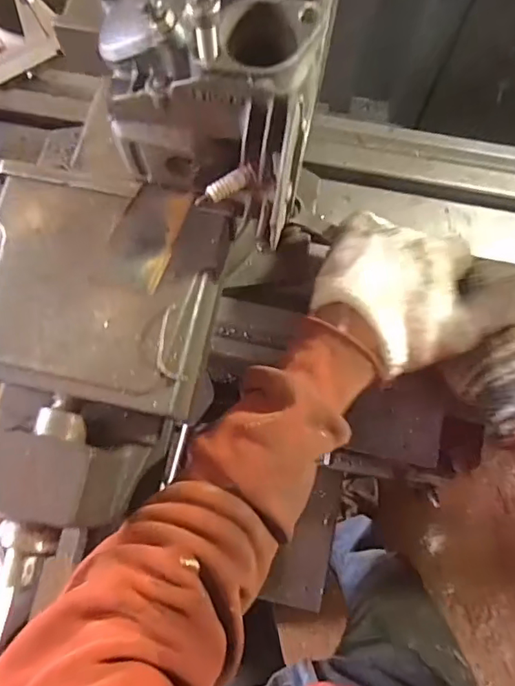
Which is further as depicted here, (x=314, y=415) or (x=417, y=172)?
(x=417, y=172)

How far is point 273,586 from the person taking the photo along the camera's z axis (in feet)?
1.898

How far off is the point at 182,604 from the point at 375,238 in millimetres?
263

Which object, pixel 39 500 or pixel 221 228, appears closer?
pixel 39 500

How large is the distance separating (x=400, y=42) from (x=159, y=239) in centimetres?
47.3

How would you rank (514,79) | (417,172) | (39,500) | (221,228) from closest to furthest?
(39,500)
(221,228)
(417,172)
(514,79)

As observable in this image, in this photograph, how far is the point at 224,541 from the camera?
0.992ft

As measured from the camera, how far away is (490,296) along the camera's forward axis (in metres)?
0.331

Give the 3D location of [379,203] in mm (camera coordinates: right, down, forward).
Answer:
(111, -128, 476)

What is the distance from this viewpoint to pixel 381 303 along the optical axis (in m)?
0.343

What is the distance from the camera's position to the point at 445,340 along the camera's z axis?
33.8 centimetres

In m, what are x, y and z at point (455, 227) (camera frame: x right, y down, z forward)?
(0.176, -0.103, 0.467)

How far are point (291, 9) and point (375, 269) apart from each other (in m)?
0.172

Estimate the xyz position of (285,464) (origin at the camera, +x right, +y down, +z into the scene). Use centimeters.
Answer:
(1.7, 7.5, 32.1)

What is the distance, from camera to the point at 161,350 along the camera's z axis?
0.295 meters

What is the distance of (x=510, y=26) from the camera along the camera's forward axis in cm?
63.0

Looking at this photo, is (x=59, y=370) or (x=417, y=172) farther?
(x=417, y=172)

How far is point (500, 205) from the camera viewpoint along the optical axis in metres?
0.476

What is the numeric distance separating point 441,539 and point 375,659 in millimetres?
750

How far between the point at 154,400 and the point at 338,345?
0.426 ft

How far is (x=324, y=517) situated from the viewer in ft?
1.959

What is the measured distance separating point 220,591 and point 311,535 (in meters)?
0.315

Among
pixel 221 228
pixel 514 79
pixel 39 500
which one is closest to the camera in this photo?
pixel 39 500
